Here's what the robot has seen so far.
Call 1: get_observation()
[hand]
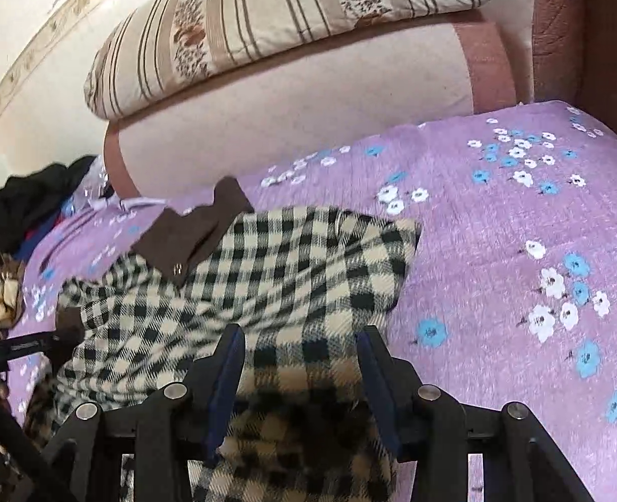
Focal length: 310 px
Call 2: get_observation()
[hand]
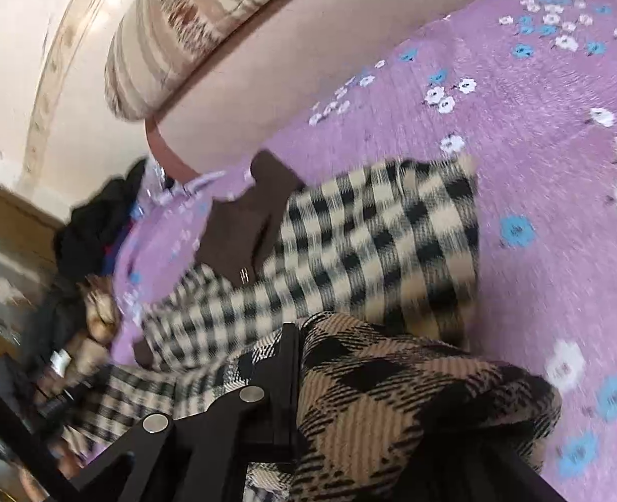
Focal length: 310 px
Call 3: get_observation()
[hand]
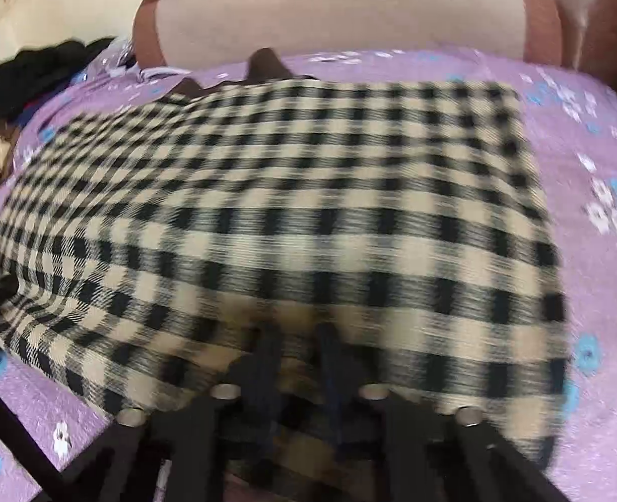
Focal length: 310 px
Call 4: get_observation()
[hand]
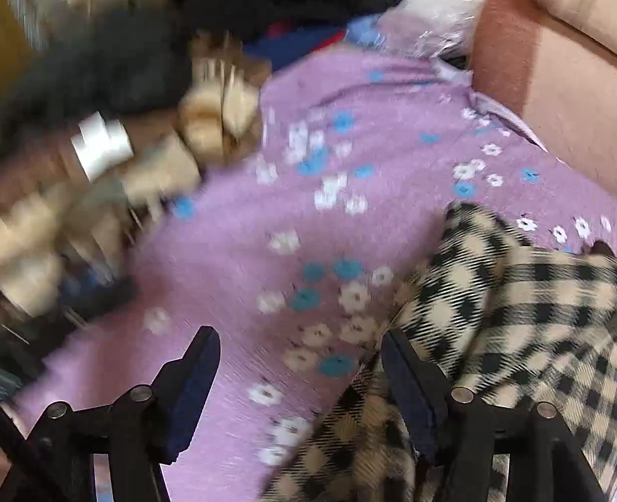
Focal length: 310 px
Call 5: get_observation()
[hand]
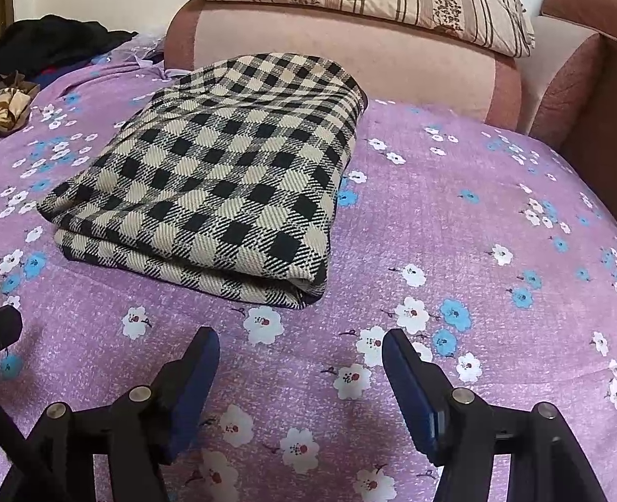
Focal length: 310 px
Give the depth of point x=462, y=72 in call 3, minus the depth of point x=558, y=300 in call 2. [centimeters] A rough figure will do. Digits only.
17
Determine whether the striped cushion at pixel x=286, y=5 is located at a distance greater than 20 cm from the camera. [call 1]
yes
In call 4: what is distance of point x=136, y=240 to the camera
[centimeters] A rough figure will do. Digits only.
30
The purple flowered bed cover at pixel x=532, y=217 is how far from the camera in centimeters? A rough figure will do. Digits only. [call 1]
23
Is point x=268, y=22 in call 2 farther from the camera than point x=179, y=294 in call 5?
yes
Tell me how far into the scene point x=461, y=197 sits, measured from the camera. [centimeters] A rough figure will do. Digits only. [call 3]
13
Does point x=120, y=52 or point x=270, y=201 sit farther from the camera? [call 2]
point x=120, y=52
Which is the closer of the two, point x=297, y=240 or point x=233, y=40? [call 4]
point x=297, y=240
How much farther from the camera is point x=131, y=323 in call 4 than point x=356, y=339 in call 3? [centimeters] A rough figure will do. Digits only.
15
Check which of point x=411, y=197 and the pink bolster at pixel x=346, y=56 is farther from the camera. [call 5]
pink bolster at pixel x=346, y=56
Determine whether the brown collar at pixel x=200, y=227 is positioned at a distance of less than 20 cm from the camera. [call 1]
no
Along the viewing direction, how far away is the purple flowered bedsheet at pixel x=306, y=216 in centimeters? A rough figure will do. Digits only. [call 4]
30
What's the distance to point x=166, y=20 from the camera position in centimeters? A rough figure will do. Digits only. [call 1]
39
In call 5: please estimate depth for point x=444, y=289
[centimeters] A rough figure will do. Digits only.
20
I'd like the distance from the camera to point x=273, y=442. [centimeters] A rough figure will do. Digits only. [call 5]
12
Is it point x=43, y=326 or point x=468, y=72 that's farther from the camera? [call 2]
point x=43, y=326
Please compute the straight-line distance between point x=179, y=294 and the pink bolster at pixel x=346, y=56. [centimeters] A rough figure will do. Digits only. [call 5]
54
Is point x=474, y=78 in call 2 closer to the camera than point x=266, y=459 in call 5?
no
